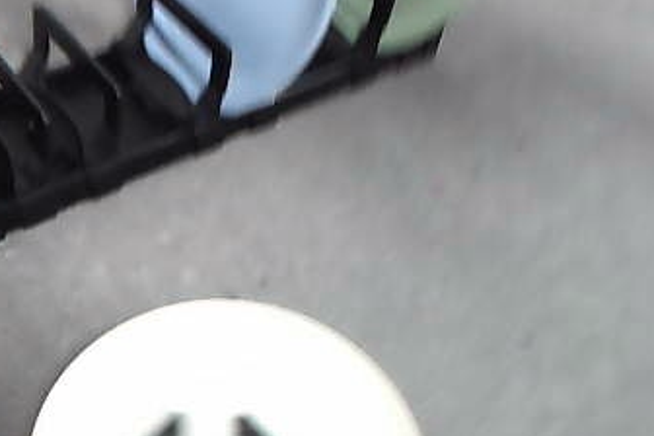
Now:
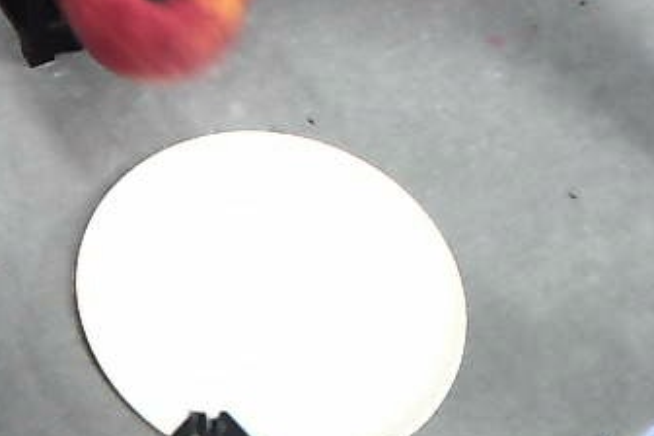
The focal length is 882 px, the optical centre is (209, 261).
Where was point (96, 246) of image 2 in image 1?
[48, 433]
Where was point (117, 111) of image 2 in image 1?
[68, 288]
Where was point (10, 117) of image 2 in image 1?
out of view
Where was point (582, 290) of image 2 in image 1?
out of view
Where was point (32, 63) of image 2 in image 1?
out of view
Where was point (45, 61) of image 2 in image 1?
out of view
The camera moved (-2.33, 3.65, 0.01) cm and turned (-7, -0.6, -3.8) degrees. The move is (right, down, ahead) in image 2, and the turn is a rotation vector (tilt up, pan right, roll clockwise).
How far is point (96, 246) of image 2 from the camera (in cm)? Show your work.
Same point in image 1: (48, 433)
Lens distortion: small
Without the rotation = (48, 433) rotated by (7, 0.6, 3.8) degrees = (53, 313)
Disparity in y = 313 − 246 = 67 px
Pixels from centre = 313 − 261 = 52 px
Depth = (focal length × move down − pixels from centre × move ahead) ÷ disparity = (882 × 3.65 − 52 × 0.01) ÷ 67 = (3219.3 − 0.52) ÷ 67 = 3218.78 ÷ 67 = 48.0 cm
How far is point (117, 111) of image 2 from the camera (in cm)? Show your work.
Same point in image 1: (68, 288)
Lens distortion: small
Without the rotation = (68, 288) rotated by (7, 0.6, 3.8) degrees = (79, 171)
Disparity in y = 171 − 111 = 60 px
Pixels from centre = 171 − 261 = -90 px
Depth = (focal length × move down − pixels from centre × move ahead) ÷ disparity = (882 × 3.65 − (-90) × 0.01) ÷ 60 = (3219.3 − (-0.9)) ÷ 60 = 3220.2 ÷ 60 = 53.7 cm
